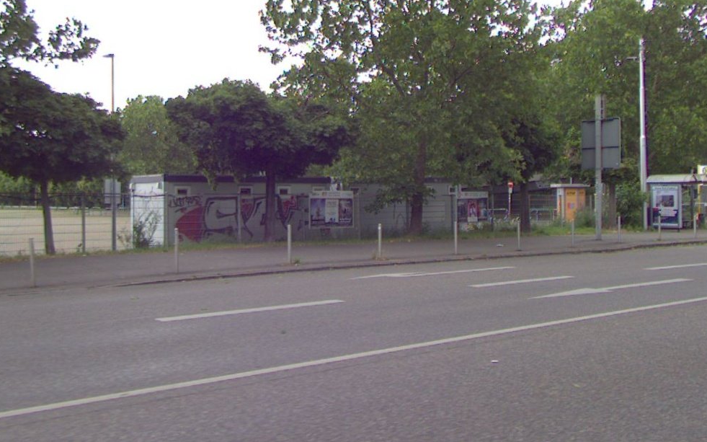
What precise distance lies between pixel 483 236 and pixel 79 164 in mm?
13495

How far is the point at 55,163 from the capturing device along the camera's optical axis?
1656 centimetres

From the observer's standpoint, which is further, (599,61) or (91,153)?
(599,61)

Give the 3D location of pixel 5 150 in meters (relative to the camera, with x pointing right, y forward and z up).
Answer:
(-7.97, 15.29, 1.53)

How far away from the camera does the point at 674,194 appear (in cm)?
3680

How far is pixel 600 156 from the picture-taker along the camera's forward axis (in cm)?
2787

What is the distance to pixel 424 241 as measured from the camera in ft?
70.9

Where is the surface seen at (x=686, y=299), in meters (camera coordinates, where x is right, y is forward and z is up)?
(4.43, 10.39, -1.00)

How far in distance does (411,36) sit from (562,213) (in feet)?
67.3

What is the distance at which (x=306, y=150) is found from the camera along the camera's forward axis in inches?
805

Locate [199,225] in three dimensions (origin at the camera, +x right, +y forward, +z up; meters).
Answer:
(-4.54, 20.54, -0.12)

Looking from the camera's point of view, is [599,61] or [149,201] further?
[599,61]

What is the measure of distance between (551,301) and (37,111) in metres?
11.7

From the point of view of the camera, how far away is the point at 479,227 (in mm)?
28492

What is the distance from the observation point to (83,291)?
11.0 metres

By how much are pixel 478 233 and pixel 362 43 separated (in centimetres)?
865

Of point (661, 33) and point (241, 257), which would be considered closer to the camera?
point (241, 257)

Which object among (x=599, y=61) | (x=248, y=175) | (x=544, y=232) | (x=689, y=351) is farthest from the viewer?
(x=599, y=61)

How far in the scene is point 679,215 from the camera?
40.8 metres

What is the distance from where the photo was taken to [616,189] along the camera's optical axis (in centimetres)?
3651

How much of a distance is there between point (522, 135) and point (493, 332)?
21.6 meters

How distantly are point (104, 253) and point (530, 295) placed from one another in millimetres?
9848

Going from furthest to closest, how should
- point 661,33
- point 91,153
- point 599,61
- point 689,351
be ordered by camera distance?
point 661,33 > point 599,61 > point 91,153 > point 689,351
